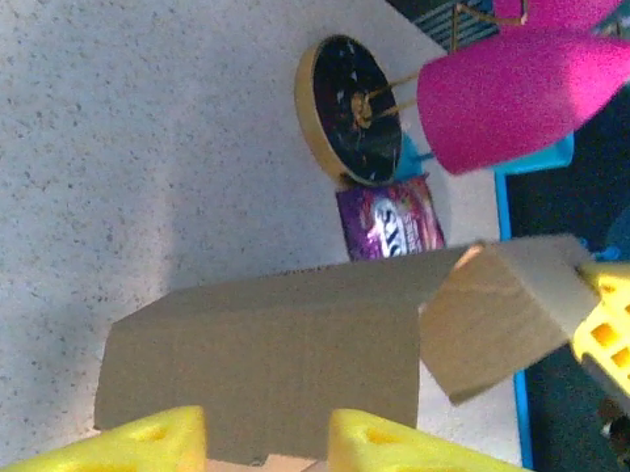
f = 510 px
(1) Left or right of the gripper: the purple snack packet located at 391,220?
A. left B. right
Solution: B.
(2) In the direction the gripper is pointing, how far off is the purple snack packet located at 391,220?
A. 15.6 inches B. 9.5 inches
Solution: A.
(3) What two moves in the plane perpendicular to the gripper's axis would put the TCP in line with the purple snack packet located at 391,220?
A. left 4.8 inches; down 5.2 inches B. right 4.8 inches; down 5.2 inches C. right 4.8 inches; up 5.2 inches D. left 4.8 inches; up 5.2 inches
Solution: B.
